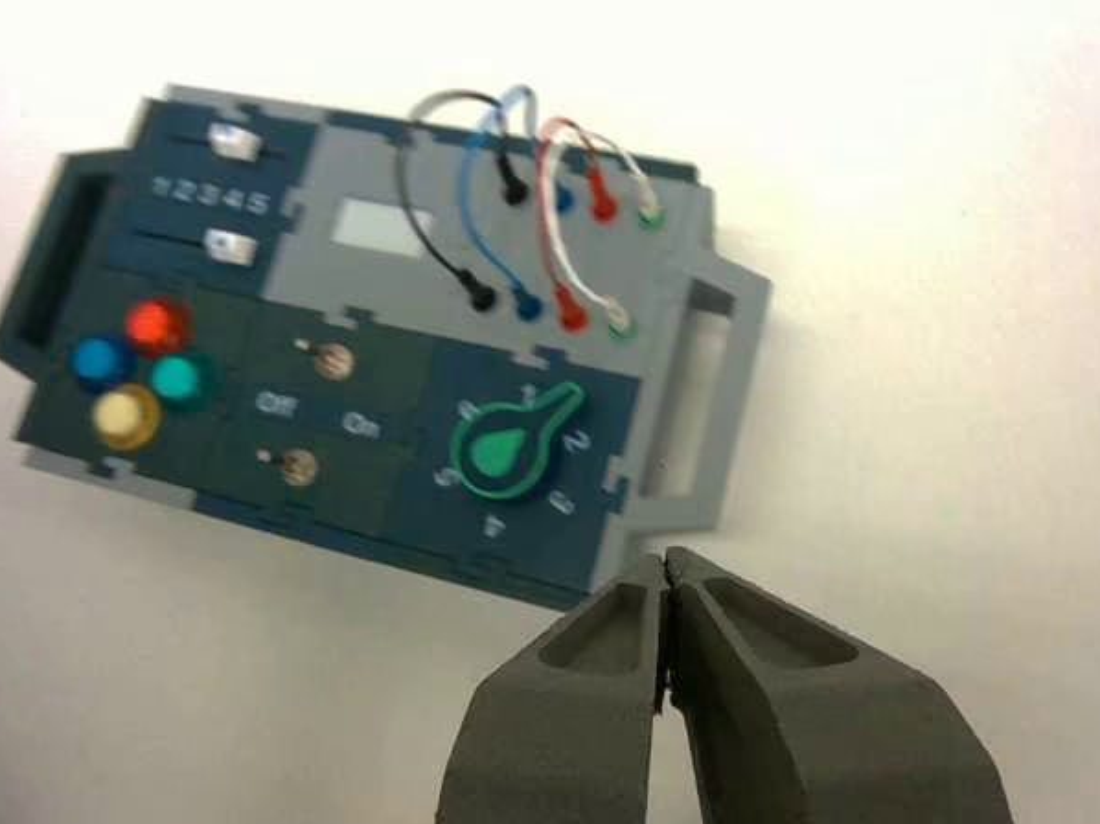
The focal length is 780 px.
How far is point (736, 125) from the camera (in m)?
0.47
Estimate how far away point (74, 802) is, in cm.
44.3
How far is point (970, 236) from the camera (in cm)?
44.0
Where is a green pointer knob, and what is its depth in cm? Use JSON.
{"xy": [501, 442], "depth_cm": 34.0}
